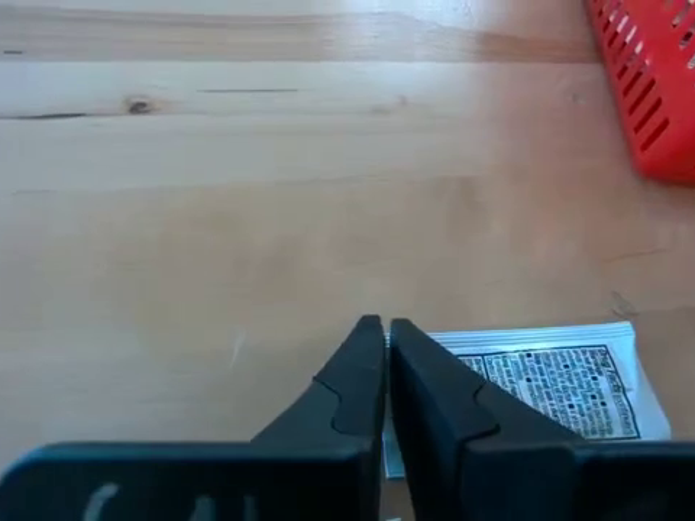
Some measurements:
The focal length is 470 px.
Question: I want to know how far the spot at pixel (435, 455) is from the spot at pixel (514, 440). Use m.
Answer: My estimate is 0.016 metres.

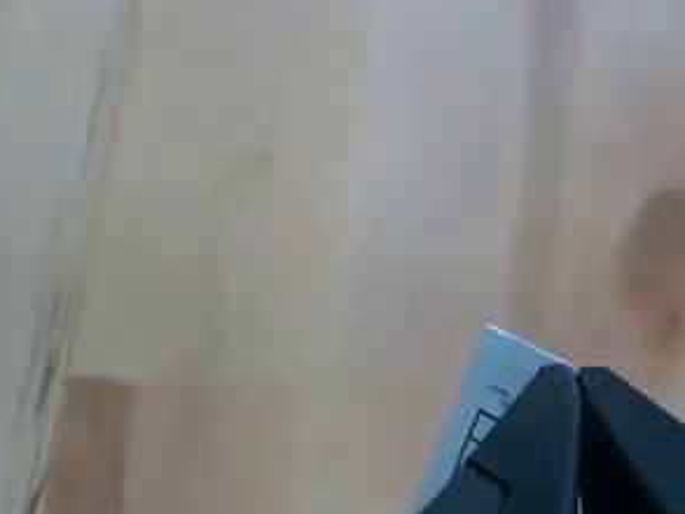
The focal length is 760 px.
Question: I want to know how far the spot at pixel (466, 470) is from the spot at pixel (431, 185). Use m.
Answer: My estimate is 0.087 metres.

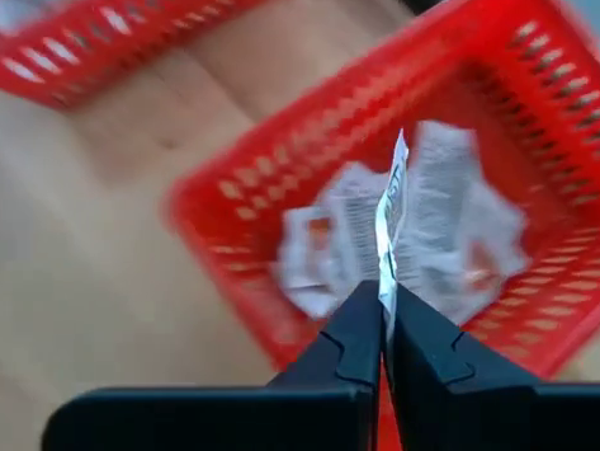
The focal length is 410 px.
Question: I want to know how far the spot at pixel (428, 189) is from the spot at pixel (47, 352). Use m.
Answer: My estimate is 0.165 metres.

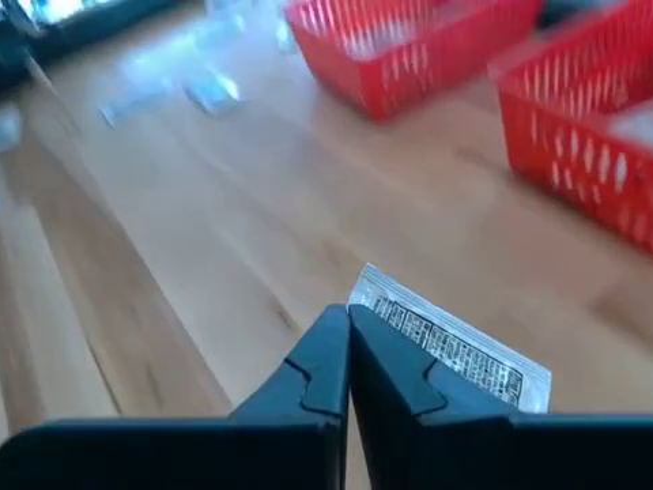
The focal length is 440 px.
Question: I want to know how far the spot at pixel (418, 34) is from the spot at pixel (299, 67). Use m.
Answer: My estimate is 0.133 metres.

